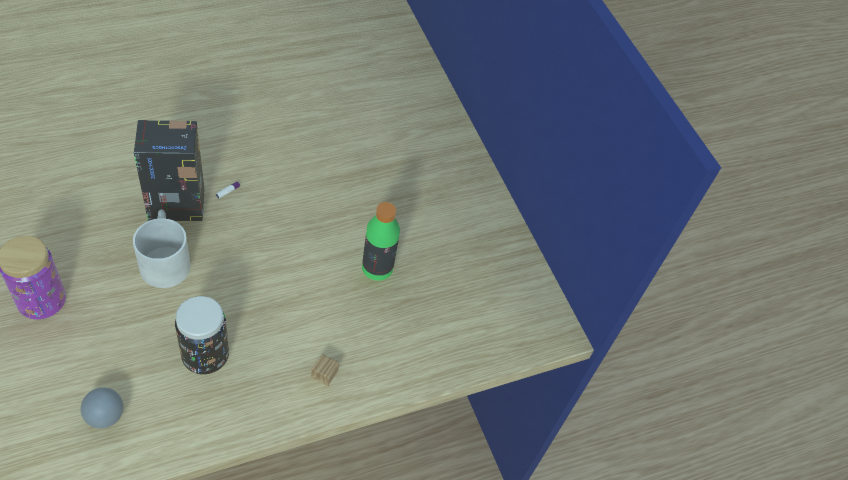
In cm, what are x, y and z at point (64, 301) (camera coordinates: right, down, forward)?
(-54.8, 9.4, 134.4)

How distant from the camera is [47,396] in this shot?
4.143ft

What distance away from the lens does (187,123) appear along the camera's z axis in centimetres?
136.8

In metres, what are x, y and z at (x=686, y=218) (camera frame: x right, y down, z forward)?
(0.337, -0.028, 1.131)

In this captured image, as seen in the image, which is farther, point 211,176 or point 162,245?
point 211,176

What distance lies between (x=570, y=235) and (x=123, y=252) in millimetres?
719

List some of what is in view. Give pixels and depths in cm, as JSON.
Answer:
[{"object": "bottle", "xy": [381, 243], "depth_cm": 136.5}, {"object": "cube", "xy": [324, 370], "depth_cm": 130.9}]

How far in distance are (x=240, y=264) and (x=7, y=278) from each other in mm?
347

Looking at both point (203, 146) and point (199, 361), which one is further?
point (203, 146)

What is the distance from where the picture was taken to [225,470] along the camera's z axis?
1.907m

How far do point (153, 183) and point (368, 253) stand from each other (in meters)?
0.354

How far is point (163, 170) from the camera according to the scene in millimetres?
1360

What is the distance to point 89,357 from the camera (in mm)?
1306

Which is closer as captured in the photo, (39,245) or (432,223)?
(39,245)

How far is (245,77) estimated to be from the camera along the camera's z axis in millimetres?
1679

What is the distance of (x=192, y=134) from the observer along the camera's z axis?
4.449 ft

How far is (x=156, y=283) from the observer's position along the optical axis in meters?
1.380

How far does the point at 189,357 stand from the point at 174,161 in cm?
30.2
